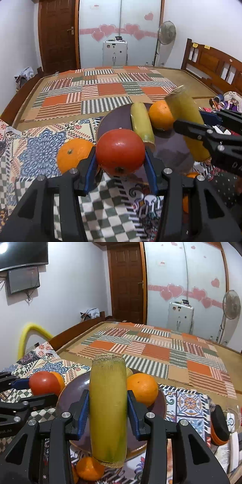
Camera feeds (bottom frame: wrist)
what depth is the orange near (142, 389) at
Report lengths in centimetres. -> 17.2 centimetres.
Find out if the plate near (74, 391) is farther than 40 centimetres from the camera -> No.
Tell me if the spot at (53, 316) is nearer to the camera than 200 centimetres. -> Yes.
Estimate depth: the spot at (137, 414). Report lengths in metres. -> 0.080 metres.
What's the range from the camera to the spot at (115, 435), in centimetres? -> 8.9 centimetres.
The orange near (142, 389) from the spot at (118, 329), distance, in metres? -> 0.986 metres.
